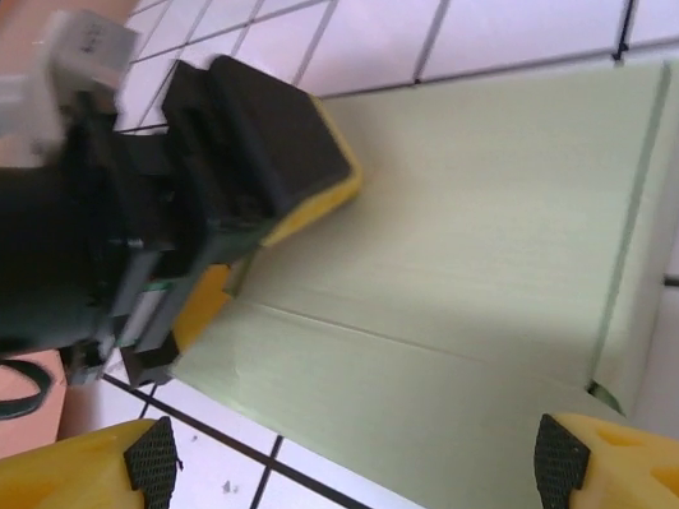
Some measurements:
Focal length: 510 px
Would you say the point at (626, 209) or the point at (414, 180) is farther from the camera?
point at (414, 180)

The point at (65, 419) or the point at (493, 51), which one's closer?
point at (493, 51)

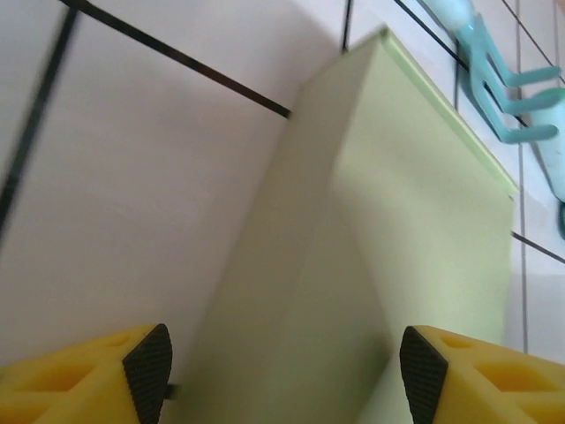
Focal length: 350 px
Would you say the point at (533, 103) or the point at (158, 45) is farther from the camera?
point at (533, 103)

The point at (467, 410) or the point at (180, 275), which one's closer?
point at (467, 410)

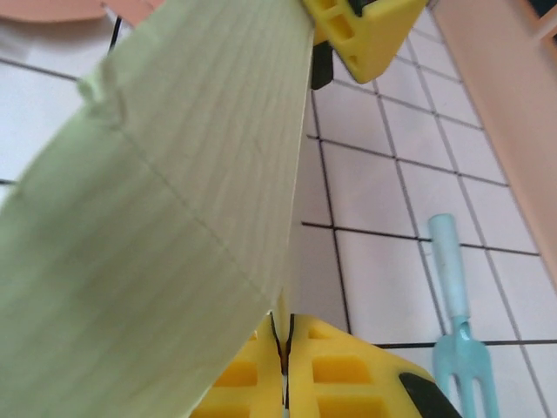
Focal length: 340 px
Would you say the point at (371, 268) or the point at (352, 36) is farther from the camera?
point at (371, 268)

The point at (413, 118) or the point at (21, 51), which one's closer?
point at (21, 51)

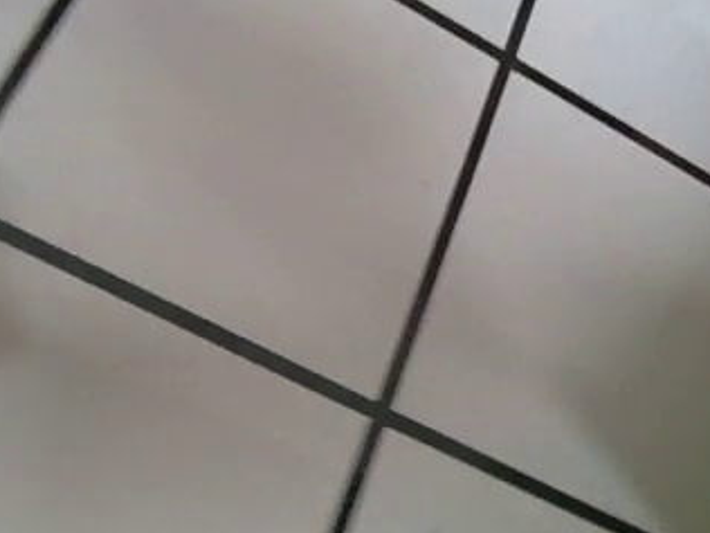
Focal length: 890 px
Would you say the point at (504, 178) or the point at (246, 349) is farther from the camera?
point at (504, 178)

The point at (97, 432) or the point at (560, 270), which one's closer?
point at (97, 432)

